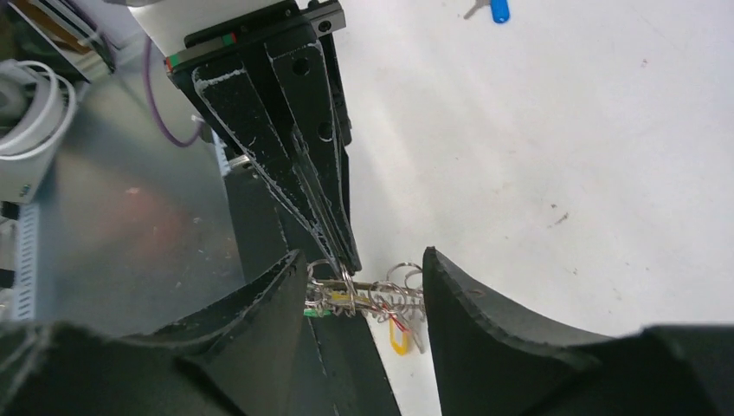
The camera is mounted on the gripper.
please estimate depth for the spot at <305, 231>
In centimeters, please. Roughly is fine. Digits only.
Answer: 46
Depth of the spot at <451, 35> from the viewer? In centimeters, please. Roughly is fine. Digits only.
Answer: 51
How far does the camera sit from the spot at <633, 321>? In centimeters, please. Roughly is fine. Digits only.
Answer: 34
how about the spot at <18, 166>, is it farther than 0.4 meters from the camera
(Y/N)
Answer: Y
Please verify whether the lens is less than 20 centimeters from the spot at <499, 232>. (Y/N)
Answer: N
